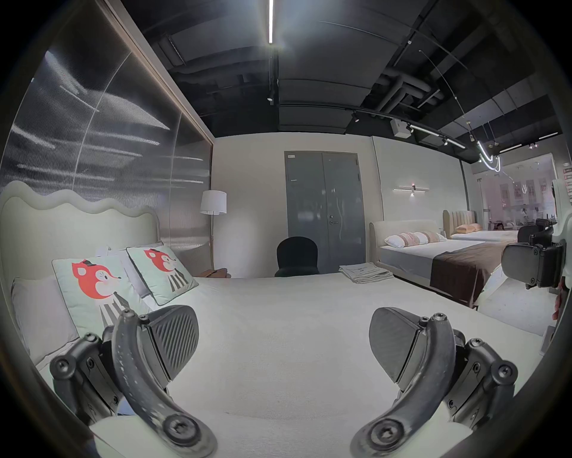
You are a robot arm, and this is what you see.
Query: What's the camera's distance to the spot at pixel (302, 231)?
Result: 288.0 centimeters.
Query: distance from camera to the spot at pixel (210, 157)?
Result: 278.0 centimeters.
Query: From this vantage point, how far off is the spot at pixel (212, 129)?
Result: 283.8 centimeters.
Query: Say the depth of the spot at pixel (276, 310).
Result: 73.3 centimeters.
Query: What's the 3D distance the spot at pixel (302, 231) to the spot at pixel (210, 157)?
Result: 218.9 centimeters.
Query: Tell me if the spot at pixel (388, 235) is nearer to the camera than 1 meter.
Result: No.
